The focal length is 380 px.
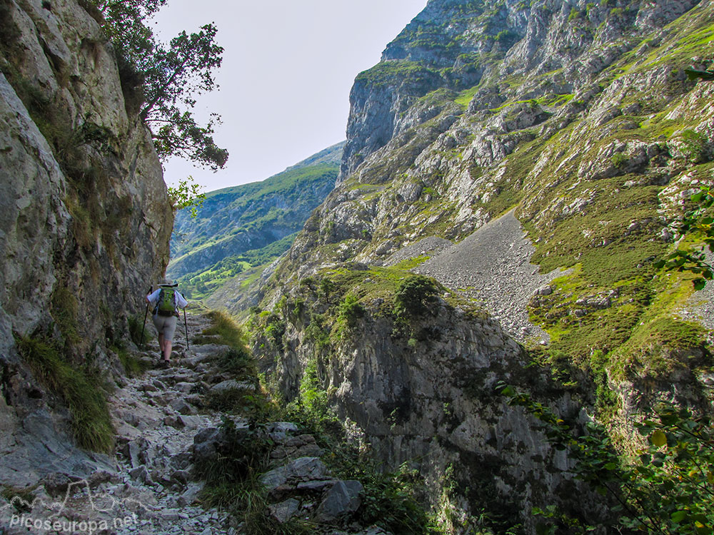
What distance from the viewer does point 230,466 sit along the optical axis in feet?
17.6

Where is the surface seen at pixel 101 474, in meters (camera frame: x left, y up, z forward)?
(3.17, -2.56, 4.66)

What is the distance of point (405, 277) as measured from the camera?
3928cm

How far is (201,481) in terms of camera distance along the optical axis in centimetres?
530

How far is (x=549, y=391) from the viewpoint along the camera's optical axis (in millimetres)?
27719

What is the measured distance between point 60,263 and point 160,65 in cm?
1908

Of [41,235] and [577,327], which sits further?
[577,327]

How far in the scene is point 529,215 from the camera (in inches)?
2422

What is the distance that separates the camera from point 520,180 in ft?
247

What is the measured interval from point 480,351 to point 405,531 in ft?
90.0

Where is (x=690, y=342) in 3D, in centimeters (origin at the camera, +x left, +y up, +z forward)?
(-2061, -461, 2322)

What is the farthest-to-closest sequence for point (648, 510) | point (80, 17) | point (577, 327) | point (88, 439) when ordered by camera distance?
1. point (577, 327)
2. point (80, 17)
3. point (88, 439)
4. point (648, 510)

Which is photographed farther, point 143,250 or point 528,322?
point 528,322

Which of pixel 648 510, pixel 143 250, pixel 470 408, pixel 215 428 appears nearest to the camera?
pixel 648 510

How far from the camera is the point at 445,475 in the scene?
26406 mm

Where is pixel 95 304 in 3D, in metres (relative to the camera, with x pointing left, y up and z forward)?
(5.91, -0.83, 8.49)

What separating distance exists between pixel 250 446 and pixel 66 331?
151 inches

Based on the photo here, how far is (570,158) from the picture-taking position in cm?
6353

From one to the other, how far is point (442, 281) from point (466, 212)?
100 feet

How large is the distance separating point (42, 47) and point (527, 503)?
31.2 metres

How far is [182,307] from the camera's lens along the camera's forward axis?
33.5ft

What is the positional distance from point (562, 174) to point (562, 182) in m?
2.30

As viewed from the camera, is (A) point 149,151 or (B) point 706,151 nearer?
(A) point 149,151
